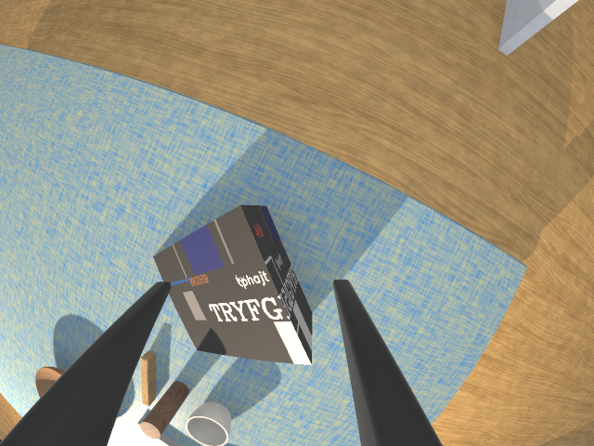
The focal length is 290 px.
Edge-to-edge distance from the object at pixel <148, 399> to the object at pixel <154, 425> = 2.0 cm
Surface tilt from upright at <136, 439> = 90°
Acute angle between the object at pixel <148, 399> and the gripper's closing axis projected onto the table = 76°
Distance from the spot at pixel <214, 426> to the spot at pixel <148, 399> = 7.9 cm
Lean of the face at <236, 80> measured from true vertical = 90°
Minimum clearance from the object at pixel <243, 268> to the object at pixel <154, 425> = 5.0 cm
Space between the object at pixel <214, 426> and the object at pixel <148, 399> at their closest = 5.1 cm
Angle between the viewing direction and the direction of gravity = 4°
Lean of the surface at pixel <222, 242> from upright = 54°
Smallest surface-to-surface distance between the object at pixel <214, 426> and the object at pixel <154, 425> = 1.3 cm
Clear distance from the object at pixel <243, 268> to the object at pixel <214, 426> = 6.3 cm
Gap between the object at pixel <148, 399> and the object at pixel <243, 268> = 5.0 cm
